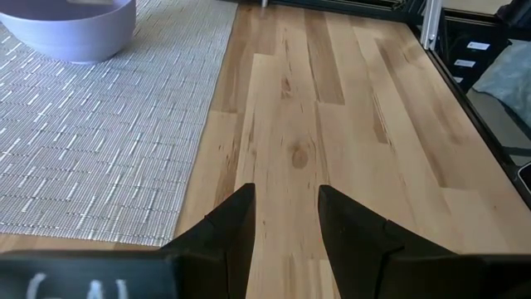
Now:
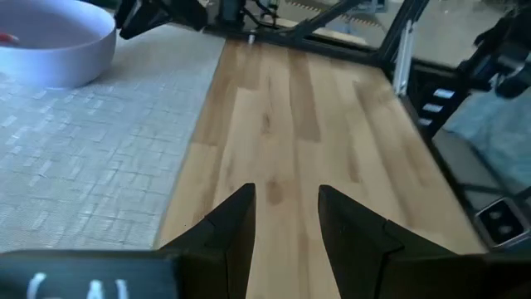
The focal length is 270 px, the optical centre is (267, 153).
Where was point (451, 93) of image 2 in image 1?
[487, 45]
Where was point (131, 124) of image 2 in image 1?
[149, 95]
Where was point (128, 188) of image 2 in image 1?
[151, 157]
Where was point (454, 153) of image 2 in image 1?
[485, 115]
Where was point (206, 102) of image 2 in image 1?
[222, 70]
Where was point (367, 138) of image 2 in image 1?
[393, 97]
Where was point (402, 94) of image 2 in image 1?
[431, 49]
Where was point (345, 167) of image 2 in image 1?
[371, 128]
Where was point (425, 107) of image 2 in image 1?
[457, 62]
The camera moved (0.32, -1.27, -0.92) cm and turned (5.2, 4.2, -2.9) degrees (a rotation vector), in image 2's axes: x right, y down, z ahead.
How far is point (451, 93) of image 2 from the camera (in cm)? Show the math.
In image 1: (487, 45)
Lens distortion: small
With the camera's turn undone = (487, 45) rotated by (-5.2, -4.2, 2.9) degrees = (454, 87)
Disparity in y = 87 - 93 = -6 px, too small to triangulate
Estimated depth ~ 65.4 cm
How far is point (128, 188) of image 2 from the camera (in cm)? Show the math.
In image 1: (151, 157)
Lens distortion: small
With the camera's turn undone = (151, 157) rotated by (-5.2, -4.2, 2.9) degrees = (125, 176)
Disparity in y = 176 - 188 = -12 px
Pixels from centre = 176 - 153 = 23 px
Depth = (focal length * move down - pixels from centre * move ahead) / disparity = (270 * (-1.27) - 23 * (-0.92)) / (-12) = (-342.9 - (-21.16)) / (-12) = -321.74 / (-12) = 26.8 cm
